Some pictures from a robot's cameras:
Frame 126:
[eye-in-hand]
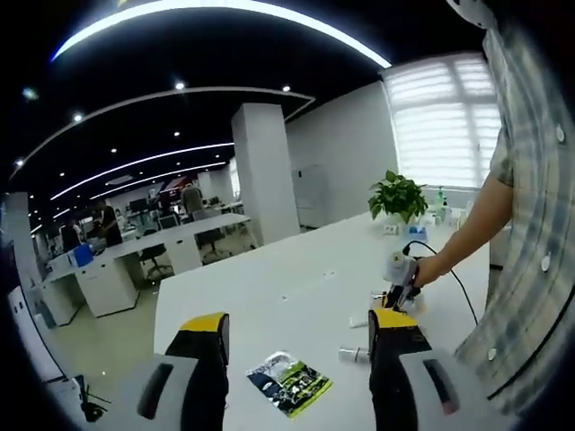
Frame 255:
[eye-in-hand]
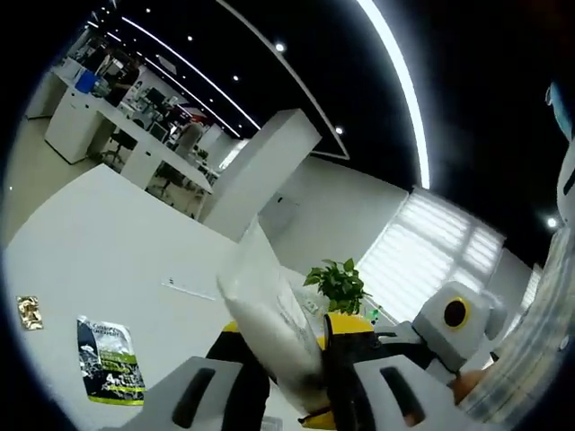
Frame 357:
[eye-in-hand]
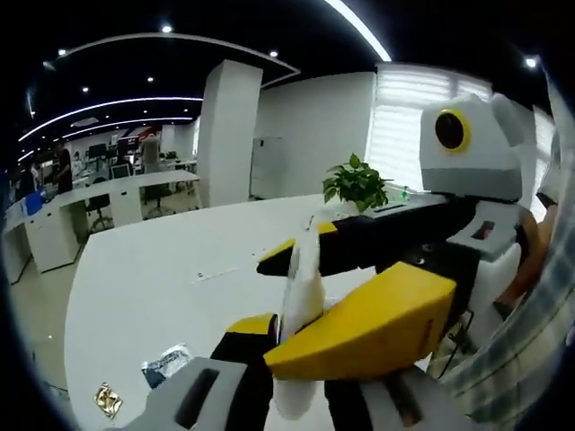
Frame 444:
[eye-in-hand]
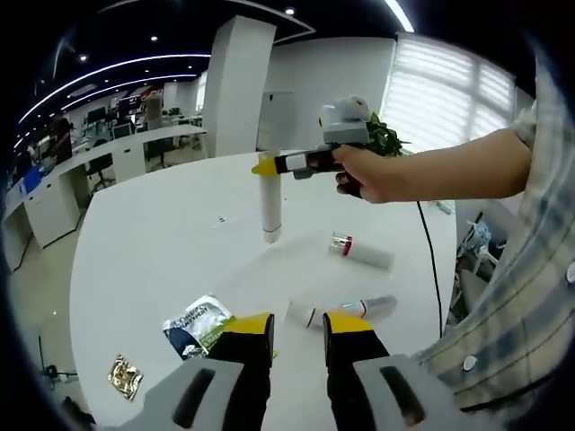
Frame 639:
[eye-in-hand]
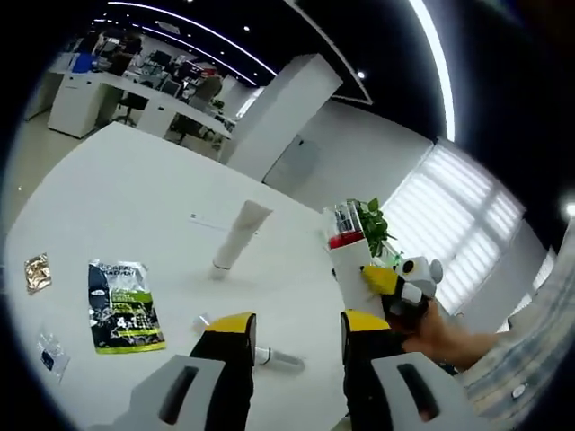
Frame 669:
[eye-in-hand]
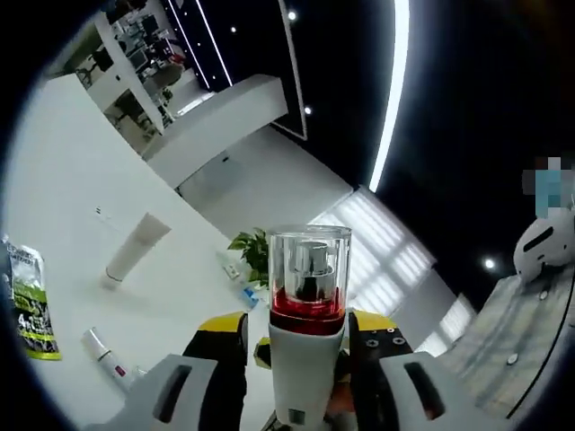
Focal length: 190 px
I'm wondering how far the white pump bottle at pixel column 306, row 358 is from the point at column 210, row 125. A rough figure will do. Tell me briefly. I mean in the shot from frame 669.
Around 271 cm, point to point.
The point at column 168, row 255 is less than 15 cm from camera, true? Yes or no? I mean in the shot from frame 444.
No
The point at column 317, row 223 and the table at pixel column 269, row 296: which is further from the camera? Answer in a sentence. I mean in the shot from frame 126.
The point at column 317, row 223 is deeper.
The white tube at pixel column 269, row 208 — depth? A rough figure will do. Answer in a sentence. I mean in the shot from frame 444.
The depth is 35 cm.
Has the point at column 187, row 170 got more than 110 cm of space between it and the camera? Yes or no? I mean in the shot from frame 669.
Yes
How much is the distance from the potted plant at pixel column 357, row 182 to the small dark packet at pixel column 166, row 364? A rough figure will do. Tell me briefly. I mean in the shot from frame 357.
Roughly 100 cm.
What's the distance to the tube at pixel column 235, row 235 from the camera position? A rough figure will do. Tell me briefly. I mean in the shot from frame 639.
Looks like 34 cm.
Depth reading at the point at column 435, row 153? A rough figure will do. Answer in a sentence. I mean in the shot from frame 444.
The camera is 18 cm from the point at column 435, row 153.
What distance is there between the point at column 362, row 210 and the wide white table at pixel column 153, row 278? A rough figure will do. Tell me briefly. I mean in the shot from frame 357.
94 cm or so.
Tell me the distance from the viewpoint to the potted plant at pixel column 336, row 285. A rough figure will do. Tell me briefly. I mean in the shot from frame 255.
Roughly 98 cm.
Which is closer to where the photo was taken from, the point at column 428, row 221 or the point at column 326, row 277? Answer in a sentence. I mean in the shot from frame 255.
That's the point at column 326, row 277.
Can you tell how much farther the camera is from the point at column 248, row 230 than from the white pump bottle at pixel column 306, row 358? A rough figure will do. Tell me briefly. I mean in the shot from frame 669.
Roughly 259 cm.
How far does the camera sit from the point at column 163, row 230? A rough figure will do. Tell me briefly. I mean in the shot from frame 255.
Roughly 61 cm from the viewpoint.
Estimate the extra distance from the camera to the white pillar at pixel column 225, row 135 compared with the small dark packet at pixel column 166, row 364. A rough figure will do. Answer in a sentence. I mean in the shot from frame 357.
The white pillar at pixel column 225, row 135 is farther by 203 cm.
